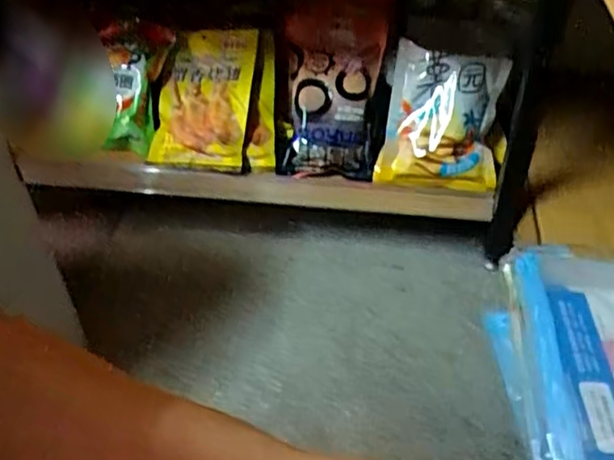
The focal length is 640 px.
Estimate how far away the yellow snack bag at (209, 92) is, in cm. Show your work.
Edge pixels: (211, 30), (193, 168)
Physical span ≈ 20.7 cm
Apparent span = √((211 - 193)² + (168 - 30)²) = 139 px
Distance = focal length × physical span / apparent span = 640 × 20.7 / 139 = 95.3 cm
